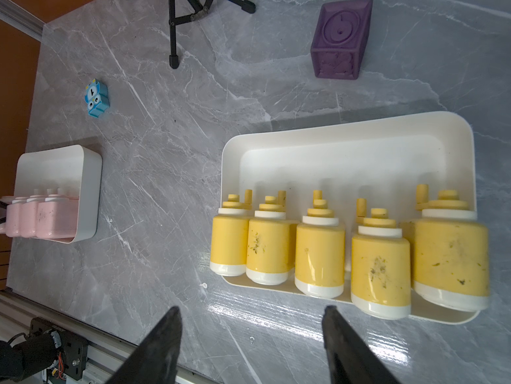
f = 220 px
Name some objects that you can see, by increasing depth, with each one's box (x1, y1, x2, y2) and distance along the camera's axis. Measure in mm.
1. yellow bottle: [413, 184, 489, 311], 165 mm
2. yellow bottle: [351, 198, 411, 319], 181 mm
3. yellow bottle: [295, 190, 345, 299], 203 mm
4. yellow bottle: [246, 191, 297, 285], 225 mm
5. yellow bottle: [210, 189, 252, 276], 246 mm
6. purple cube: [311, 0, 372, 79], 249 mm
7. white tray: [221, 112, 478, 324], 265 mm
8. white tray: [14, 145, 102, 243], 511 mm

